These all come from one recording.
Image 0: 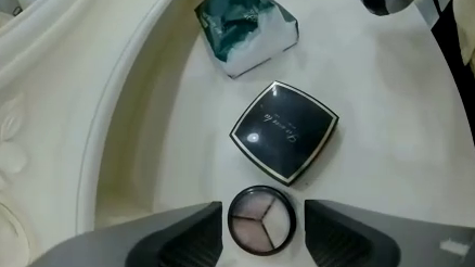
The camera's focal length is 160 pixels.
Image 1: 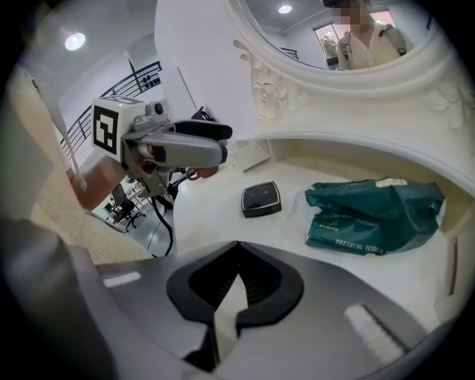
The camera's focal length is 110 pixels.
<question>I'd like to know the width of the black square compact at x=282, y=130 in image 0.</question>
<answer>The real-world width of the black square compact at x=282, y=130 in image 0 is close to 0.064 m.</answer>
